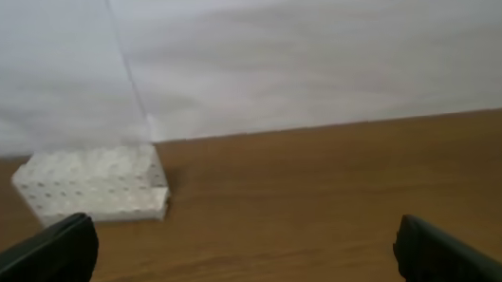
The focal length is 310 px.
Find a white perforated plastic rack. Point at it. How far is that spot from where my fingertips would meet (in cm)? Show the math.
Where the fingertips would meet: pixel (246, 233), depth ≈ 9.9 cm
White perforated plastic rack: pixel (104, 182), depth ≈ 40.6 cm
Forward = object depth − fingertip depth = 40.6 − 9.9 = 30.7 cm
Right of the fingertips ≈ -18.4 cm
Down from the fingertips ≈ 2.8 cm
Distance = √(forward² + right² + down²) = √(30.7² + (-18.4)² + 2.8²) = 35.9 cm
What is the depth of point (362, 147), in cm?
52.0
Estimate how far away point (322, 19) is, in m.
0.48
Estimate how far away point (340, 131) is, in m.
0.56
